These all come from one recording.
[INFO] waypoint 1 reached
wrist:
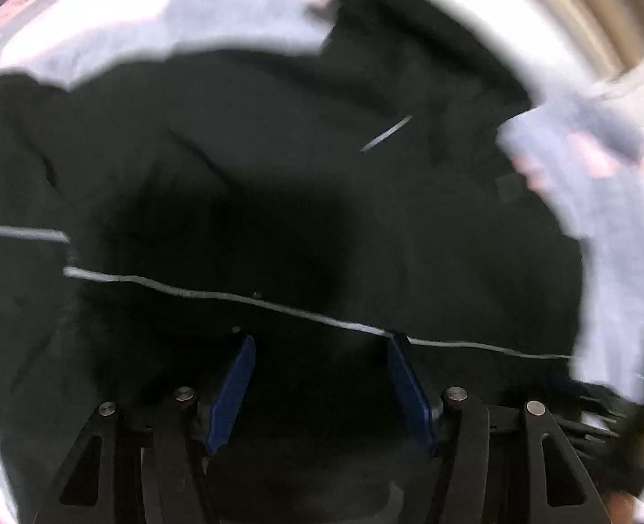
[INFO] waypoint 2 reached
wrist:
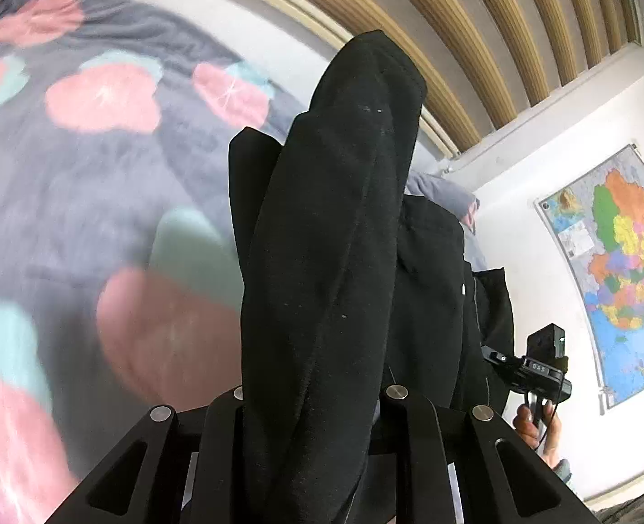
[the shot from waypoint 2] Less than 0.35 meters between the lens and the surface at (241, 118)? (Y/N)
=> N
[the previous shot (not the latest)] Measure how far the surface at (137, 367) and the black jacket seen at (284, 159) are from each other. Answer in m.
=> 0.11 meters
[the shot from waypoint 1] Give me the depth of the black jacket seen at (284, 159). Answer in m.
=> 0.13 meters
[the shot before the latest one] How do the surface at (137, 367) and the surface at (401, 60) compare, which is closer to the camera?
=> the surface at (137, 367)
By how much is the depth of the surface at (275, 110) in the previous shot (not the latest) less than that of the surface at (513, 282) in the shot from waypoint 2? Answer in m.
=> 0.83 meters
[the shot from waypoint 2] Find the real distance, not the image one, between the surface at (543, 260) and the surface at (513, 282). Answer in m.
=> 0.16 meters
